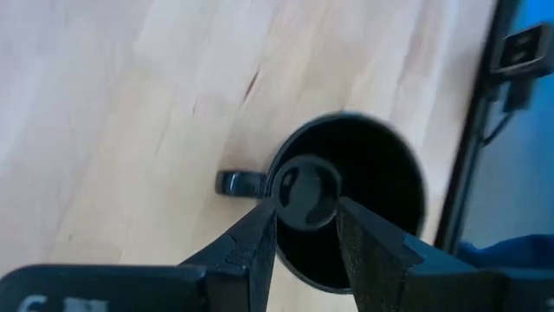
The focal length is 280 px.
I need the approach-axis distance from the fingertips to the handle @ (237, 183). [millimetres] About 75 mm
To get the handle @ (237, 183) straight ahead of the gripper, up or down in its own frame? Down
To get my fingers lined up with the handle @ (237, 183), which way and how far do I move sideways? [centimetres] Left: 3.8 cm
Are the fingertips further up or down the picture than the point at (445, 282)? Up
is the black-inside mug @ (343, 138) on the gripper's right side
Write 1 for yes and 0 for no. 1
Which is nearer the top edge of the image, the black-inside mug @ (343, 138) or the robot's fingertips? The black-inside mug @ (343, 138)
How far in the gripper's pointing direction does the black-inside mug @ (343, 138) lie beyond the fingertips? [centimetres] About 11.3 cm
